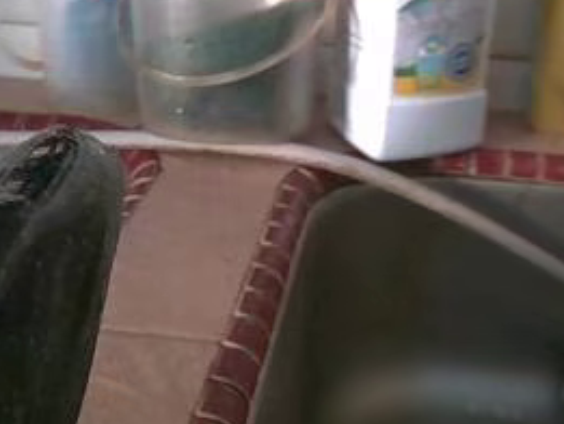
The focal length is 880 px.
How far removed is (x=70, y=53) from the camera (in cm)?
51.4

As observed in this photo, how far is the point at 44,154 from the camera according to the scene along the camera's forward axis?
0.294 ft

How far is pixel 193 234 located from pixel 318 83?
0.133 meters

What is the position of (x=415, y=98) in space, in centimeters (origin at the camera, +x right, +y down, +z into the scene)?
(7.2, -6.1, 45.8)

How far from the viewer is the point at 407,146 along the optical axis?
46.9cm

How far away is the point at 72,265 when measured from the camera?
3.30 inches

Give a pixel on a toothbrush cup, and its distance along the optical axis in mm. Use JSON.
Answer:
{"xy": [87, 11], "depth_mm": 499}

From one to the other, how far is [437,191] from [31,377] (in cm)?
42.6

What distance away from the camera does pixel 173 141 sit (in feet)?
1.552

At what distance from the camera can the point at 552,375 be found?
51.9 cm

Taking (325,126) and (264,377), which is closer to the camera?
(264,377)

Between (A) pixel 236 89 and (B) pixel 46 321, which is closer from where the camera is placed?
(B) pixel 46 321

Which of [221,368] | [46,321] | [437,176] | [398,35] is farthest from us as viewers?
[437,176]

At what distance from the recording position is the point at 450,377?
1.735 feet

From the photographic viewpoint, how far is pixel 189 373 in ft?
1.019

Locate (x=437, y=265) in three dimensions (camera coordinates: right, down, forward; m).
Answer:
(0.090, 0.029, 0.498)

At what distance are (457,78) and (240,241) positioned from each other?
0.506 feet

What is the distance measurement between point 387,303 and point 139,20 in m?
0.212

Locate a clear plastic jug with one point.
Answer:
(227,55)
